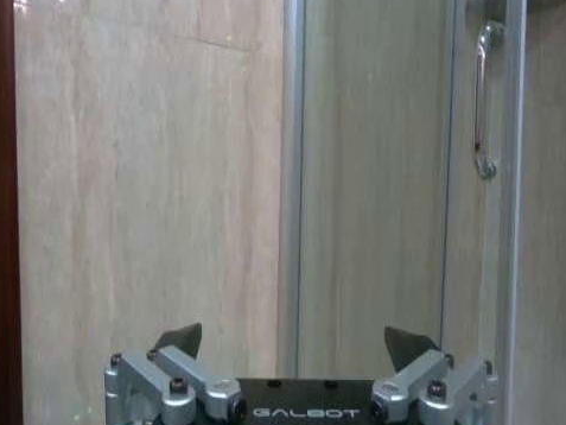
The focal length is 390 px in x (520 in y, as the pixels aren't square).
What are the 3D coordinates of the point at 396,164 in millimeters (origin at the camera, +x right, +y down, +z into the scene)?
(183, -59, 624)

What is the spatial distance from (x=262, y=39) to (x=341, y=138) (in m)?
0.232

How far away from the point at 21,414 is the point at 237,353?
1.244ft

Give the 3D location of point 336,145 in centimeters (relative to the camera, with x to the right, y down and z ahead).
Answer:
(10.4, -9.8, 75.3)

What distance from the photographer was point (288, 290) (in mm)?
838

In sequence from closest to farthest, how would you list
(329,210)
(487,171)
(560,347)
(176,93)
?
(487,171), (176,93), (329,210), (560,347)

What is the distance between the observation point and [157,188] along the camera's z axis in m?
0.699

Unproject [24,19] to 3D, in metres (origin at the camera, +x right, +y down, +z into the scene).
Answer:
(-0.393, -0.220, 0.577)

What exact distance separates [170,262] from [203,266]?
6.6 centimetres

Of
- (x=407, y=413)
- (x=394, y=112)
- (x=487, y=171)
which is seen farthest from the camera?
(x=394, y=112)

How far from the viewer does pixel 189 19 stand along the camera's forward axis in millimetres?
715

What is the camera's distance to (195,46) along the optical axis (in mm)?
723

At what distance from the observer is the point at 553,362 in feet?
3.762

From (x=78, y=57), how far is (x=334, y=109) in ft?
1.489

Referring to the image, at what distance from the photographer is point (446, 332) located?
56.4 cm

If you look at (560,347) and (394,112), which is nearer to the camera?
(394,112)

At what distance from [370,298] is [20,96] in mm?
610

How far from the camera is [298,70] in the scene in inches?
32.35

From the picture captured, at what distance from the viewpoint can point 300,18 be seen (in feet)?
2.680

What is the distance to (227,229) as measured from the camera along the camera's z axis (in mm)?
780

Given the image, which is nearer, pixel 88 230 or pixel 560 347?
pixel 88 230

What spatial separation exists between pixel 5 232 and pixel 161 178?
9.68 inches

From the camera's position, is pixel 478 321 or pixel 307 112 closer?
pixel 478 321
